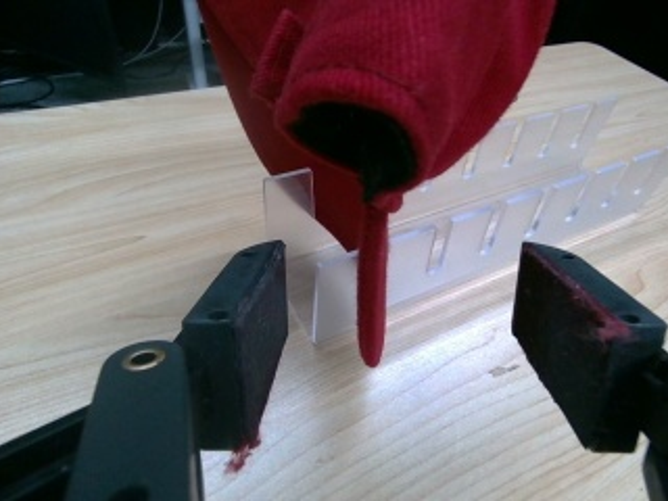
Looking at this photo, is the spot at 124,272 farther from the camera than the spot at 74,368? Reply YES or NO. Answer: YES
I want to know how far the spot at 239,216 is from the camera. Answer: Its depth is about 0.313 metres.
What's the depth to the spot at 460,239? Answer: Roughly 0.242 metres from the viewpoint.
Say the depth of the spot at 157,78. Answer: Approximately 1.688 metres.
How far away from the viewer does the spot at 391,443 sit? Answer: Its depth is about 0.213 metres.
